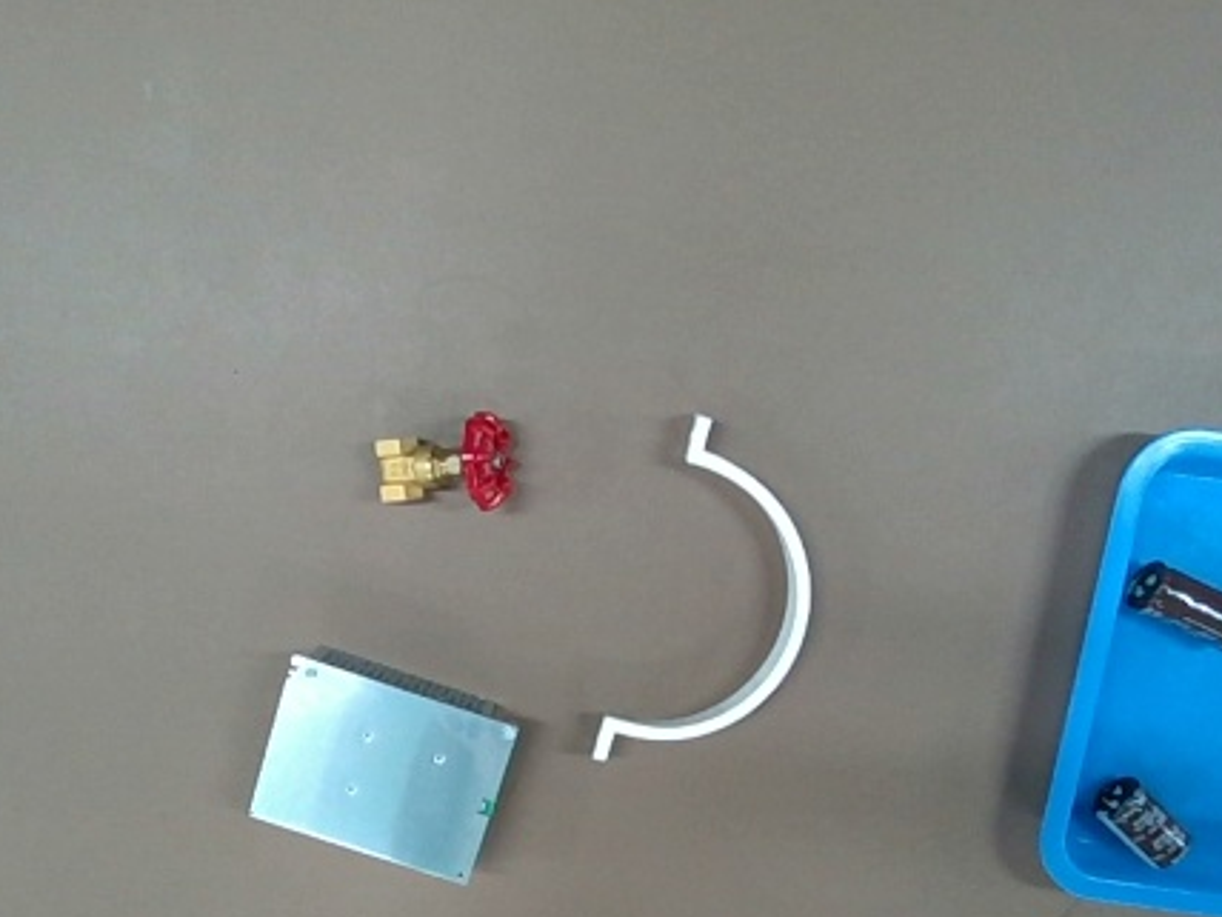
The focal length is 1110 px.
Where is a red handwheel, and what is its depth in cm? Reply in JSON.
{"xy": [486, 455], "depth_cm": 57.6}
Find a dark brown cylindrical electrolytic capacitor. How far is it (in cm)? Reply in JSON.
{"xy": [1166, 592], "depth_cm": 58.9}
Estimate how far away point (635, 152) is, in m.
0.587
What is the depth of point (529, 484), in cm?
62.0
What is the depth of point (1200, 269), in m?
0.585
